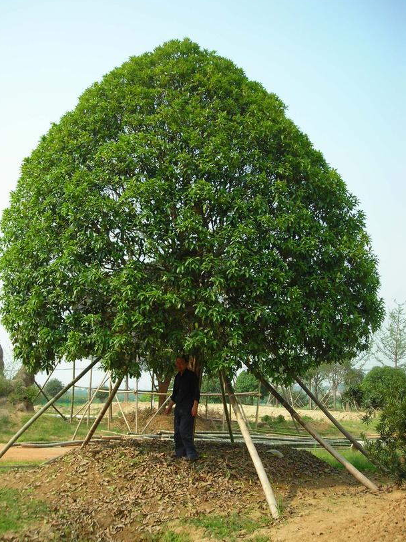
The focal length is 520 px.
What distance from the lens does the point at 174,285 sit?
28.9 ft

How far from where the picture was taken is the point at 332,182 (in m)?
10.1

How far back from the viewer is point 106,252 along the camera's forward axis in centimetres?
894

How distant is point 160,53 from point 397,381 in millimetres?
7825

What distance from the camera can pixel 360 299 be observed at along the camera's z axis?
32.4 ft

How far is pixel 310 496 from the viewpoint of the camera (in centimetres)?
833

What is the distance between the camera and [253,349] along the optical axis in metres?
8.80

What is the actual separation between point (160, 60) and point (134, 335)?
574 cm

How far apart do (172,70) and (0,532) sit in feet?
27.7

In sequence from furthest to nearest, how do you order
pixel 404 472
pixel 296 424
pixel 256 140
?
1. pixel 296 424
2. pixel 256 140
3. pixel 404 472

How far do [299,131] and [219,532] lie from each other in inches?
293

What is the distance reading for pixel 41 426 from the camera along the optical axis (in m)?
18.1

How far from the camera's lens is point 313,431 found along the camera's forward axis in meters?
9.30

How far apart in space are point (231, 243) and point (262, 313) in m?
1.29

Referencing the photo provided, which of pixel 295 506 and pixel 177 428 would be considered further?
pixel 177 428

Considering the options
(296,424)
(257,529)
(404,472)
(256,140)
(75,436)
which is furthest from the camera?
(296,424)

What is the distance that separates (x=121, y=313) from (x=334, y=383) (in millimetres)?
35908

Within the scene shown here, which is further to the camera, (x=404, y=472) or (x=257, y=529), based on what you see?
(x=404, y=472)

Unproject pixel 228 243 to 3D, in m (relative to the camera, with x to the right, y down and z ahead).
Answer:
(0.44, -0.47, 8.98)

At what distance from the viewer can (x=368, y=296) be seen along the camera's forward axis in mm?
9762

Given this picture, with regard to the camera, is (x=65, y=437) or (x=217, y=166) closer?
(x=217, y=166)

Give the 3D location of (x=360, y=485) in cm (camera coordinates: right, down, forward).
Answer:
(278, 378, 912)

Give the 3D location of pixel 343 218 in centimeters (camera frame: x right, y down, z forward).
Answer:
(277, -104, 1027)
